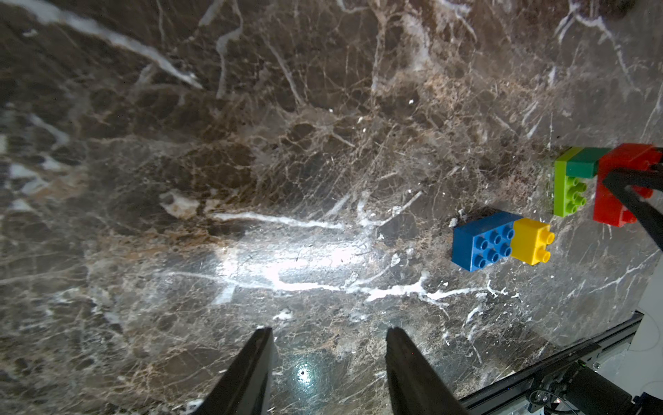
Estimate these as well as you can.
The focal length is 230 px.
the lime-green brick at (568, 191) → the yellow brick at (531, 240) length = 10.7 cm
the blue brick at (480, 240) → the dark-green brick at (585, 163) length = 13.9 cm
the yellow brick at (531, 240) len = 3.4 cm
